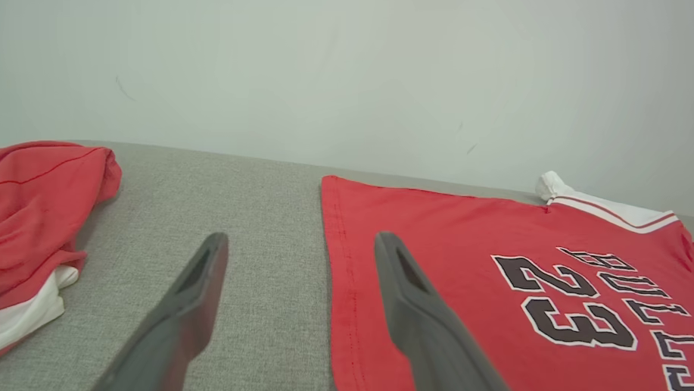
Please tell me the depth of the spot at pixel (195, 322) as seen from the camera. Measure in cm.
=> Looking through the camera, the spot at pixel (195, 322) is about 7.6cm away.
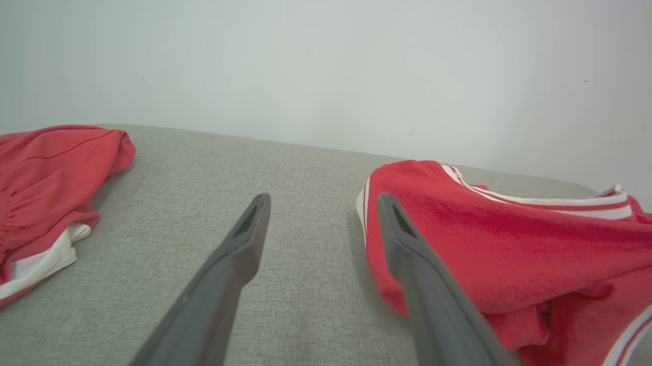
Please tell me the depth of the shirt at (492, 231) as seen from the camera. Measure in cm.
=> Looking through the camera, the shirt at (492, 231) is about 16.8cm away.
